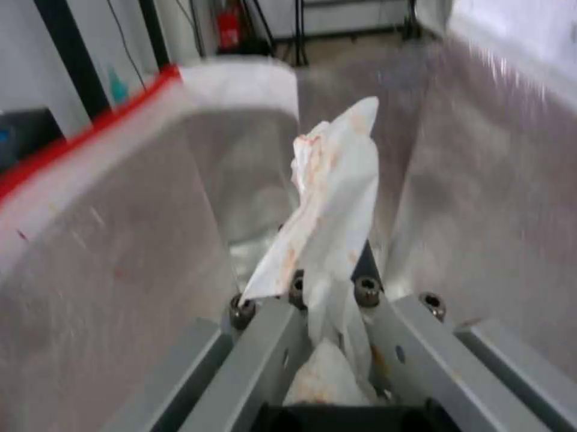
| nearer the camera, the surface at (189, 39) or the surface at (116, 50) | The surface at (116, 50) |
| depth to the surface at (15, 114) | 0.6 m |
| the surface at (277, 40) camera distance | 2.8 m |
| the surface at (285, 18) camera distance | 2.7 m |
| sensor-to-surface at (221, 20) distance | 2.4 m |
| the surface at (44, 87) depth from viewpoint | 0.7 m |
| distance between the surface at (221, 20) and the surface at (189, 39) | 0.9 m |
